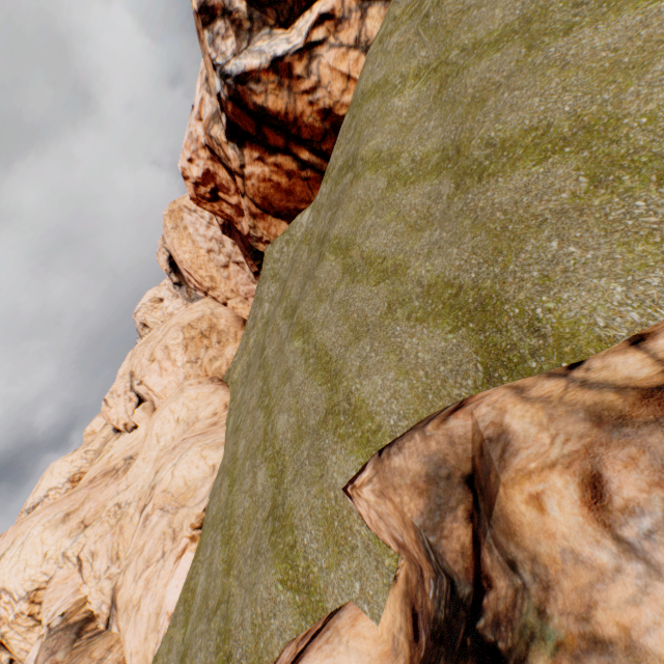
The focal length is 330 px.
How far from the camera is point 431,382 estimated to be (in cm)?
611

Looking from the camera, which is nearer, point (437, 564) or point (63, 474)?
point (437, 564)

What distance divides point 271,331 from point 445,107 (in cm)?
1220

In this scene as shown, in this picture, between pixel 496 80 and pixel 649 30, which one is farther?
pixel 496 80

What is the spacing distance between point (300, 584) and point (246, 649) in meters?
2.17

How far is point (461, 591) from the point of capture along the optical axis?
11.8 ft

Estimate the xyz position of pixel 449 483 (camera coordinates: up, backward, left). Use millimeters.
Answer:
(-1931, -4219, -1496)

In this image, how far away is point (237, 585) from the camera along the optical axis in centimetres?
839

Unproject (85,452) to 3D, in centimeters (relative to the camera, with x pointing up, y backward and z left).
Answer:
(-1585, -4353, 3231)

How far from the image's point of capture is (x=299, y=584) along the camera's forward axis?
21.4ft

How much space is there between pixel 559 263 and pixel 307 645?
7.05 m

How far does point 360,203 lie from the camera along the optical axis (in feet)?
36.7

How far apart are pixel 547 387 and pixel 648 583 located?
6.61ft

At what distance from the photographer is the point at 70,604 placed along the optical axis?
2130 cm

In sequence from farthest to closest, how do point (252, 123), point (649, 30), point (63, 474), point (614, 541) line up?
point (63, 474) > point (252, 123) > point (649, 30) > point (614, 541)

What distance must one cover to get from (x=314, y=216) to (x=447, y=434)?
14.4m

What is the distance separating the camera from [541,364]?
14.2 ft

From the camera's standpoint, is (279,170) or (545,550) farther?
(279,170)

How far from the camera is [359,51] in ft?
56.4

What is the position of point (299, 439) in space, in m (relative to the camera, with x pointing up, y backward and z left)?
(-2.91, -8.98, 0.88)

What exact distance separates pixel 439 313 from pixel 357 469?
11.3 ft

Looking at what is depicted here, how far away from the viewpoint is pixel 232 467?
13.3 meters

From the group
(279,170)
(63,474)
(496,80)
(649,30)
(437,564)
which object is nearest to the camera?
(437,564)
